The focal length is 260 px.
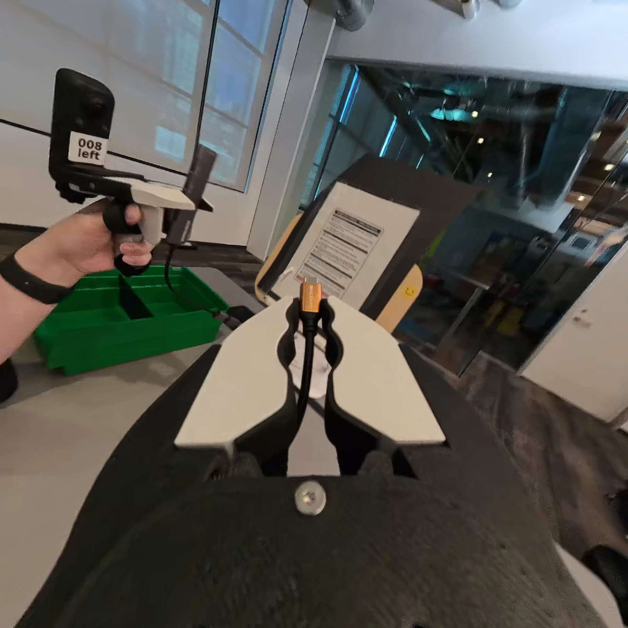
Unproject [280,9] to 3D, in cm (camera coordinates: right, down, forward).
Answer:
(-34.4, -316.0, 273.2)

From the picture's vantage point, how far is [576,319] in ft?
9.757

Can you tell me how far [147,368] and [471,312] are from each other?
4769 millimetres

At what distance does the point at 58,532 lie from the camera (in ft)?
0.892

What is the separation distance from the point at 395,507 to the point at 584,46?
10.275 feet

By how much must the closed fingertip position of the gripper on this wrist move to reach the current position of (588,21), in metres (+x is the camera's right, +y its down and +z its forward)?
(1.845, -1.956, 1.624)

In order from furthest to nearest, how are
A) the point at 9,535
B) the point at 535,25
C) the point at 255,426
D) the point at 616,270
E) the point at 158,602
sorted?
the point at 616,270, the point at 535,25, the point at 9,535, the point at 255,426, the point at 158,602

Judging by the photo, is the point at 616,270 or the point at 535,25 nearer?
the point at 535,25

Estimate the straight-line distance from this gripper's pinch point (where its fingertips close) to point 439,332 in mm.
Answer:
3911

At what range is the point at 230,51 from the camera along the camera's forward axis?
2.608 meters

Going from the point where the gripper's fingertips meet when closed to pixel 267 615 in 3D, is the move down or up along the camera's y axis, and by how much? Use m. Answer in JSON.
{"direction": "down", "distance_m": 0.050}

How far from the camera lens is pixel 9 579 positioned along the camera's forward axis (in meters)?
0.237

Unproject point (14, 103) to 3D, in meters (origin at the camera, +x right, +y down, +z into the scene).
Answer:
(-2.078, -1.459, 1.827)

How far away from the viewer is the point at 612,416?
2.918 m

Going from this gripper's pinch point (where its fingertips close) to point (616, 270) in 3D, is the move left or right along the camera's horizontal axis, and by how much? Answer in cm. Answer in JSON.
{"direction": "right", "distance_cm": 315.7}

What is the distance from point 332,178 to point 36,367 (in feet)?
16.420

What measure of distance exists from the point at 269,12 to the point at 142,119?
67.54 inches

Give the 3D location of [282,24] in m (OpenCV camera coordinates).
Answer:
(-0.332, -3.075, 2.800)

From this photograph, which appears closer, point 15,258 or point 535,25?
point 15,258

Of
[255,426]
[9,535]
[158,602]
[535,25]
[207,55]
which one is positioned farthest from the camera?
[207,55]

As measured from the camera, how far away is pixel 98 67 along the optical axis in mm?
2035

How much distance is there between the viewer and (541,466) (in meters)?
1.845

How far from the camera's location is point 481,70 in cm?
215.7

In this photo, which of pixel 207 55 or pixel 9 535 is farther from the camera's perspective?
pixel 207 55

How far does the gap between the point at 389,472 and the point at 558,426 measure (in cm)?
347.2

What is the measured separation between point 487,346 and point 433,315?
0.868 meters

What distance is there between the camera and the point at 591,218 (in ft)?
9.478
